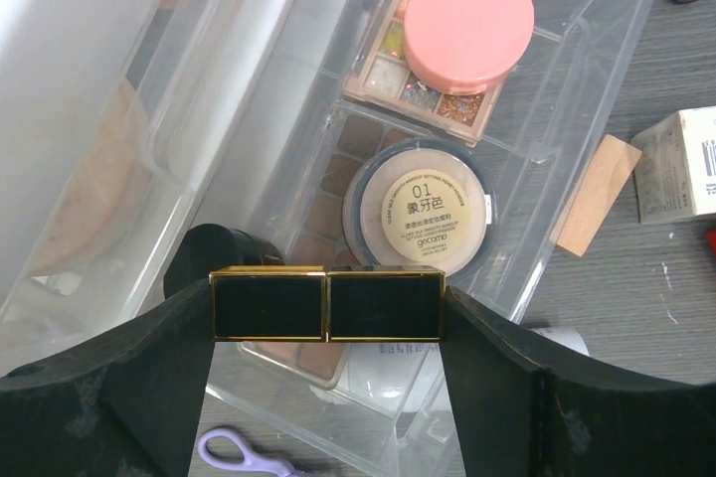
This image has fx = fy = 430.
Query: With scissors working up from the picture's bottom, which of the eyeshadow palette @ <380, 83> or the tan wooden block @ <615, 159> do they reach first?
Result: The tan wooden block
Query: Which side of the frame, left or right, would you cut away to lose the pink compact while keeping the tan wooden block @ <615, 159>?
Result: Left
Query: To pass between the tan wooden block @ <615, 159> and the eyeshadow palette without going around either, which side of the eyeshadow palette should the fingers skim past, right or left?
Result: Right
